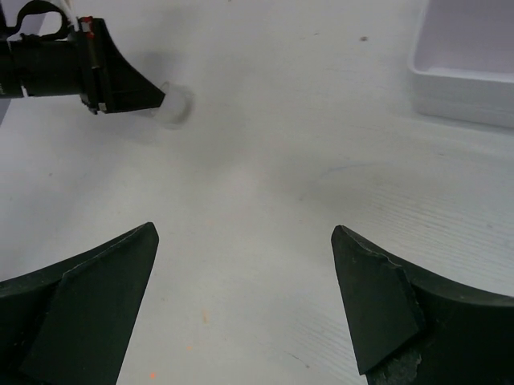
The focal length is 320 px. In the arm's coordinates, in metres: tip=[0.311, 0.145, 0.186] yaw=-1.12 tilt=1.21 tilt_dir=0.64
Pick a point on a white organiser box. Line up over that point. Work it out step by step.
White organiser box: at (461, 62)
Spot straight below the gripper: (333, 260)
Error right in the image: about 0.125 m
Error up in the image: about 0.160 m
Image right, in the arm's axes = (cos(yaw), sin(yaw)) = (cos(-1.12), sin(-1.12)) = (0.436, -0.900)
Image up, in the arm's axes = (-sin(yaw), cos(yaw)) = (0.900, 0.436)
Move = error right * image right + error up * image up = 0.125 * (0.436, -0.900) + 0.160 * (0.900, 0.436) = (0.199, -0.043) m
New position = tip + move = (0.311, 0.145) + (0.199, -0.043) = (0.510, 0.102) m
Length of the move = sqrt(0.199^2 + (-0.043)^2) = 0.204 m
Lined up already (within 0.02 m)? 0.204 >= 0.02, so no
